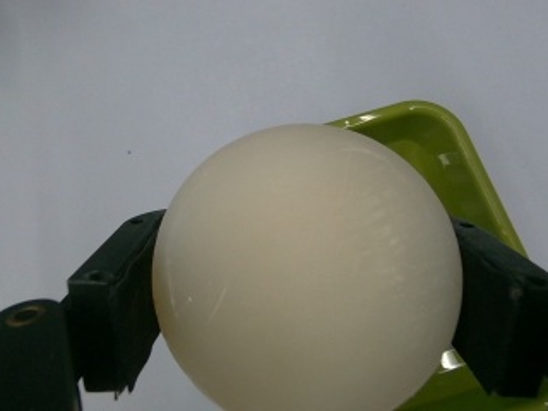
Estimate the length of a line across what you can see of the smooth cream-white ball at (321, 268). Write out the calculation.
Actual span ≈ 6.4 cm
Edges: (153, 268), (459, 268)
Span in pixels = 459 - 153 = 306 px
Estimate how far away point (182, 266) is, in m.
0.075
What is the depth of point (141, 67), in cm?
22.2
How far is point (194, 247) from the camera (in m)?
0.075
